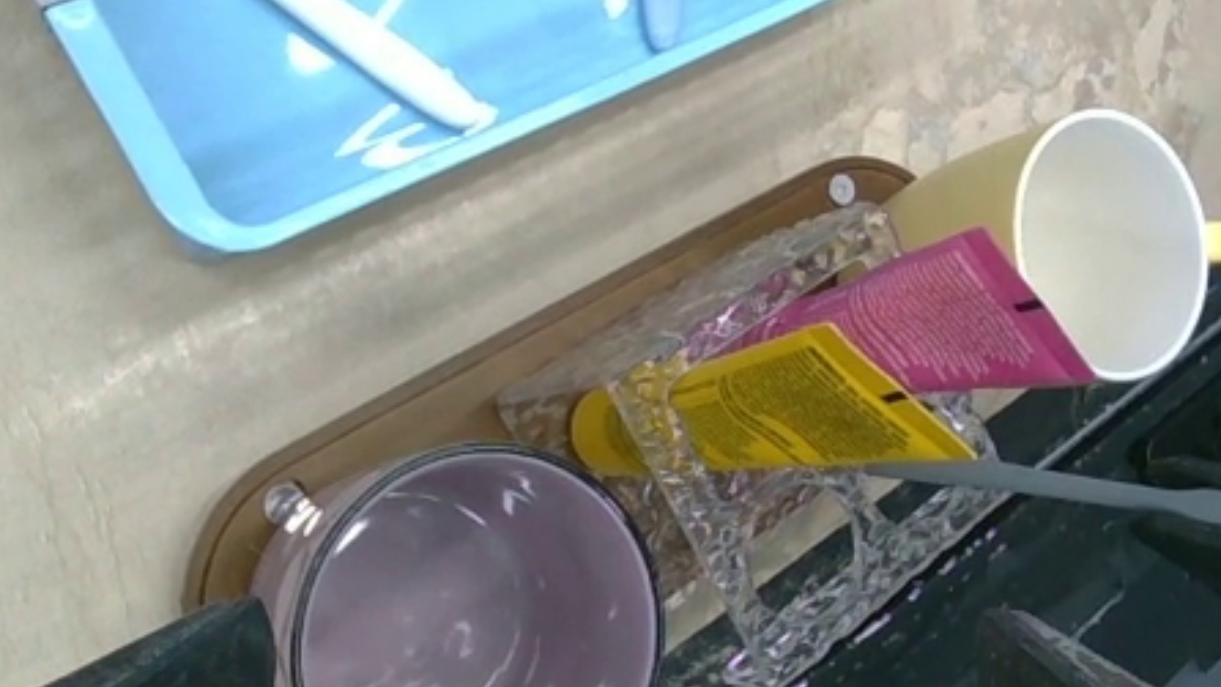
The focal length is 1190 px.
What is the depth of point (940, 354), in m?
0.289
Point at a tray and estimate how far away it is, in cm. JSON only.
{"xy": [433, 411], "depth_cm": 35.4}
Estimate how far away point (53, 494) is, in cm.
32.6
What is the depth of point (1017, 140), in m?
0.345
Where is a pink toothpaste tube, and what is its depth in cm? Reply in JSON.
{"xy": [940, 316], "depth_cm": 28.1}
